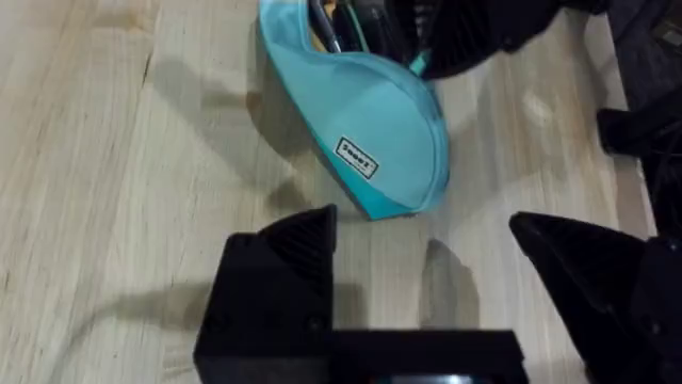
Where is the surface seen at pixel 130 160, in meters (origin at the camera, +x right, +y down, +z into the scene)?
(-0.151, -0.026, 0.282)

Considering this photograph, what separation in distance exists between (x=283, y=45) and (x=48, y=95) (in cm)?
17.8

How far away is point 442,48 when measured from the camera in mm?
202

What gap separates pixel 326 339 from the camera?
112 mm

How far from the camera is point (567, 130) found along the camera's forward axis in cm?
36.9

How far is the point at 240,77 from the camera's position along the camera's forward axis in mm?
320

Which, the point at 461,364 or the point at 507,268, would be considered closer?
the point at 461,364

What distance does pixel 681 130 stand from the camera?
0.334 m

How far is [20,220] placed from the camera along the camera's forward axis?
256mm

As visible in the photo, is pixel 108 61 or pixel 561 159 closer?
pixel 108 61

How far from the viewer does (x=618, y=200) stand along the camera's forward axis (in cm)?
35.5

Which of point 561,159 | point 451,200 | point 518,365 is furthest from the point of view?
point 561,159

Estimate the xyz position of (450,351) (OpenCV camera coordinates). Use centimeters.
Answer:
(3.0, 4.1, 10.4)

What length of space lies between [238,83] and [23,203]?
0.171m

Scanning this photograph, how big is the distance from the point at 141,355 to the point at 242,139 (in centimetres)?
16.4

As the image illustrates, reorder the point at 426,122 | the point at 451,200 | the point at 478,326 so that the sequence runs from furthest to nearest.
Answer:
the point at 451,200
the point at 478,326
the point at 426,122

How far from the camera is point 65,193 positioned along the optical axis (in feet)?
0.875

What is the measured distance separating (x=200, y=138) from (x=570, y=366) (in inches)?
13.09

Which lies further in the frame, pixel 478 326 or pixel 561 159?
pixel 561 159

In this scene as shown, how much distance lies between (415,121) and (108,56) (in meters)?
0.245

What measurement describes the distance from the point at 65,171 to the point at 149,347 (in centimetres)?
13.6

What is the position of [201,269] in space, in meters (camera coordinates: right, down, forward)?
(-0.094, 0.050, 0.268)

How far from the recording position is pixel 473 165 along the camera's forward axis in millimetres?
337
